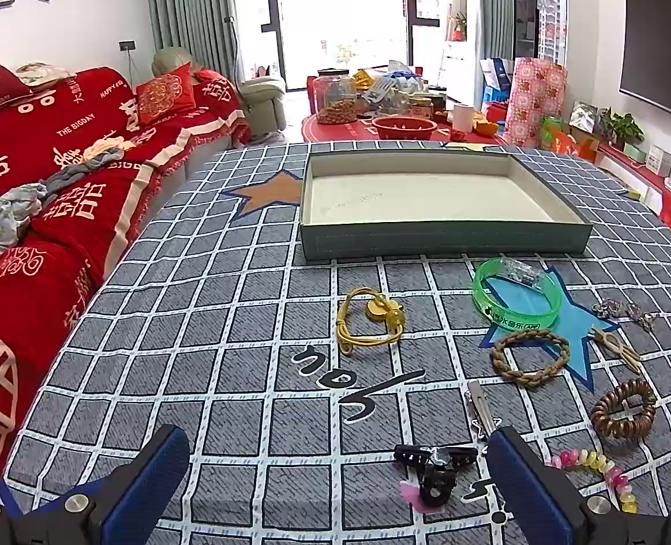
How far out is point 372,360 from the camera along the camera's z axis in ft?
0.725

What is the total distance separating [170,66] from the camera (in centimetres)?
214.6

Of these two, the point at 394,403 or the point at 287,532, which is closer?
the point at 287,532

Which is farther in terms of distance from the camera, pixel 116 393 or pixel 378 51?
pixel 378 51

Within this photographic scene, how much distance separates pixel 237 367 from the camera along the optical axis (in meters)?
0.222

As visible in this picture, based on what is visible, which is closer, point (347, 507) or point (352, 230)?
point (347, 507)

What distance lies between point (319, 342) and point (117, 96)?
234.4 cm

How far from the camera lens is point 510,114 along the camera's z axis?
2319 mm

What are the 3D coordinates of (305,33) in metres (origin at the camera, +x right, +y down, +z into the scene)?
(-0.392, -3.238, 3.995)

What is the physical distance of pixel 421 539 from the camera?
12.7cm

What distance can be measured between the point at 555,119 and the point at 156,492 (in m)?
2.994

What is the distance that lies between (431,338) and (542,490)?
0.559 ft

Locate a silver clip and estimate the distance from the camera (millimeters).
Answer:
(483,413), 173 millimeters

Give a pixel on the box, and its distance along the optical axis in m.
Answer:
(442, 234), 0.298 m

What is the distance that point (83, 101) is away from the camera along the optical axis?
144.6cm

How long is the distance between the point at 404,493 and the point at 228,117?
231.2cm

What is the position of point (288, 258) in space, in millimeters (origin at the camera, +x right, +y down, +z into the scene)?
(-42, -13, 320)

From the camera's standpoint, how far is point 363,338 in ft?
0.775

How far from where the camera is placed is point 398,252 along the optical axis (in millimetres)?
310

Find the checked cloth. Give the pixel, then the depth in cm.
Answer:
(240, 393), 20.5 cm
